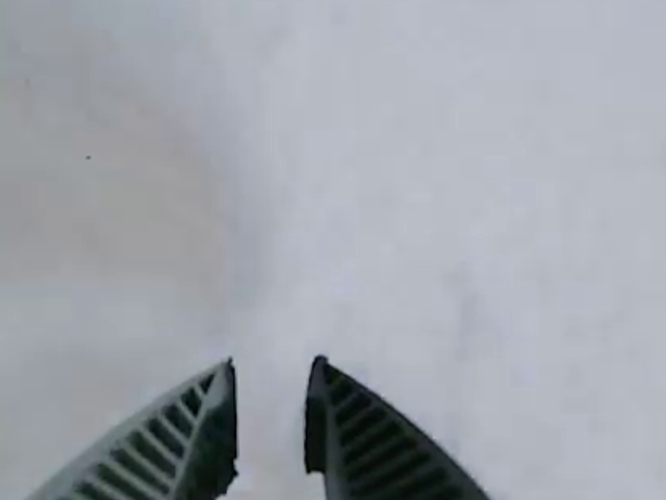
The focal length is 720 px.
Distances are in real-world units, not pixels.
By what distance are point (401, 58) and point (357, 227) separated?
1.36 inches

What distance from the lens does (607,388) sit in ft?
0.513

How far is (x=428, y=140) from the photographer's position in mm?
149

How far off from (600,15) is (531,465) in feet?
0.305

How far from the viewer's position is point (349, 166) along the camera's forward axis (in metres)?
0.147

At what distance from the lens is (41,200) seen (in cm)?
14.0

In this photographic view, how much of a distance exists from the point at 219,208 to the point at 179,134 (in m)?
0.017

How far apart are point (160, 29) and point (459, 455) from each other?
0.346ft

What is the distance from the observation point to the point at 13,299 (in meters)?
0.140

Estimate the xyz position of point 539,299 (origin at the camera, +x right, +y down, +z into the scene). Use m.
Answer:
(0.042, 0.010, 0.153)

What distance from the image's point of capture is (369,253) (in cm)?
14.8

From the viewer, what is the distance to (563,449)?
0.156 metres

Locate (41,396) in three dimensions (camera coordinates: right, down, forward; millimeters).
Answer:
(-58, 29, 142)

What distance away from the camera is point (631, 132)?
0.504ft

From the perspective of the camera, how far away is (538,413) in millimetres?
155

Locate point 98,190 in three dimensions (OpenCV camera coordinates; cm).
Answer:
(-4.6, -1.2, 14.1)

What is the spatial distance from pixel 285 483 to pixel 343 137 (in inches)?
2.82

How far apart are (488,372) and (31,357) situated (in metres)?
0.093
